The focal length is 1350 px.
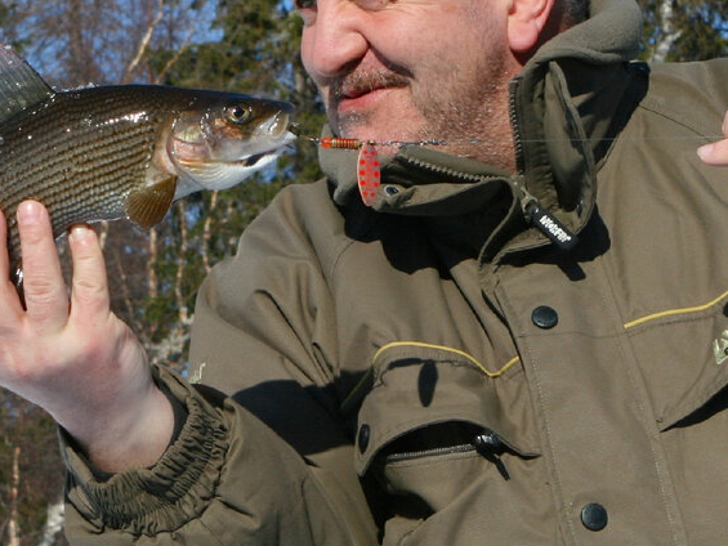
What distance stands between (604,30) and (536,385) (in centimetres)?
71

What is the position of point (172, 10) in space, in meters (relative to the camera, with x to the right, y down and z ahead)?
(-2.40, -3.27, 16.84)

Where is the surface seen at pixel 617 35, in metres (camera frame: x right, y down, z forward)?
(0.48, -0.45, 2.56)

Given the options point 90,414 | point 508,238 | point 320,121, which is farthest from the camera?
point 320,121

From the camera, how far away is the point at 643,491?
2196mm

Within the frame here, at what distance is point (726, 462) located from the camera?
220 cm

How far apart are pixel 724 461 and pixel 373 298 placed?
706 millimetres

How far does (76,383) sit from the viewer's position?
2.04 m

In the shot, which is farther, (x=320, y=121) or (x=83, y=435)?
(x=320, y=121)

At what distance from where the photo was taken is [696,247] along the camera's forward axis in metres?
2.44

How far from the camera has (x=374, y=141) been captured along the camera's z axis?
263cm

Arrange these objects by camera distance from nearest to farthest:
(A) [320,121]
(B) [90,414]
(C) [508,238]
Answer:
(B) [90,414] → (C) [508,238] → (A) [320,121]

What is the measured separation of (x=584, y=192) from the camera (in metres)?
2.42

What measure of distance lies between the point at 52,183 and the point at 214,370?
56cm

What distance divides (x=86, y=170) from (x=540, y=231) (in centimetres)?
80

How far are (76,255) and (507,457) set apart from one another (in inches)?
31.4

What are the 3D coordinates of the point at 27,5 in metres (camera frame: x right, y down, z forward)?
(-4.18, -3.32, 16.79)

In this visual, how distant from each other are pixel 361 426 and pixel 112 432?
0.49m

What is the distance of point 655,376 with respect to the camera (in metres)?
2.30

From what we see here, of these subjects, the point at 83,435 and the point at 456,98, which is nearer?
the point at 83,435

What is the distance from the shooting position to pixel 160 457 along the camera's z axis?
7.19 ft

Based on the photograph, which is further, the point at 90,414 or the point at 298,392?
the point at 298,392

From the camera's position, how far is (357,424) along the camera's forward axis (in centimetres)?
251
